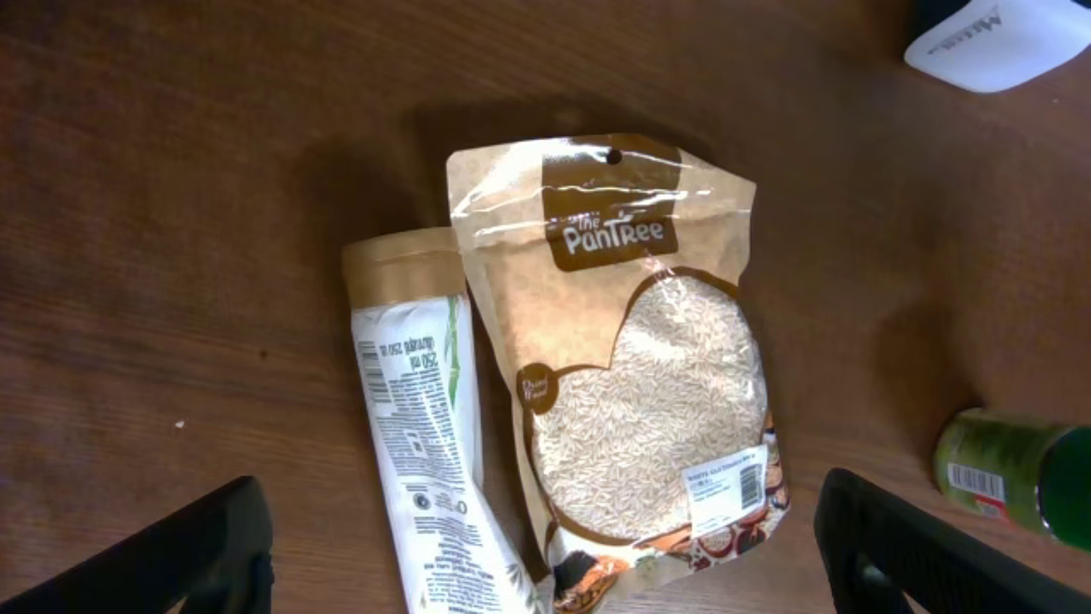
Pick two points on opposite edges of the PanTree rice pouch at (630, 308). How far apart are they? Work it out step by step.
Physical size ≈ 22.3 cm
Opposite edges: (585, 136), (700, 568)
Apparent size = √((700 − 585)² + (568 − 136)²) = 447 px
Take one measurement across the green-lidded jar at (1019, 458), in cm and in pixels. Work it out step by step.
Physical size ≈ 6.1 cm
Opposite edges: (1009, 520), (1027, 418)
Apparent size = √((1027 − 1009)² + (520 − 418)²) = 104 px
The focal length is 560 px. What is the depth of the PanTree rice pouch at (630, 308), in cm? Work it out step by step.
Distance = focal length × physical size ÷ apparent size = 560 × 22.3 ÷ 447 = 27.9 cm
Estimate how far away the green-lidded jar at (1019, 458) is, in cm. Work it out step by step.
Distance = focal length × physical size ÷ apparent size = 560 × 6.1 ÷ 104 = 32.8 cm
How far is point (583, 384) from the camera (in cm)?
26.7
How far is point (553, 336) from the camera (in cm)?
26.3
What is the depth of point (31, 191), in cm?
21.4
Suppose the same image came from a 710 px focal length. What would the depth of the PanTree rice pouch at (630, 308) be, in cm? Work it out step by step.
Distance = focal length × physical size ÷ apparent size = 710 × 22.3 ÷ 447 = 35.4 cm
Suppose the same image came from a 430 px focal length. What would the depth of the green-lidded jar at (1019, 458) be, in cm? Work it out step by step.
Distance = focal length × physical size ÷ apparent size = 430 × 6.1 ÷ 104 = 25.2 cm
